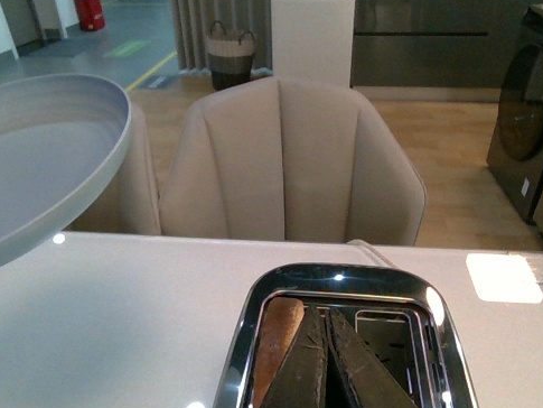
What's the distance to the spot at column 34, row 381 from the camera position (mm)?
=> 509 mm
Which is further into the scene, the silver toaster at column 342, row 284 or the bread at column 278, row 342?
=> The silver toaster
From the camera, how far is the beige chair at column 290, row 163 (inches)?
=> 35.0 in
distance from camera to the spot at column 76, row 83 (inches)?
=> 13.8 in
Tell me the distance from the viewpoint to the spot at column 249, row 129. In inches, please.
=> 33.8 in
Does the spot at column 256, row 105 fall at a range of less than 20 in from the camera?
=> No
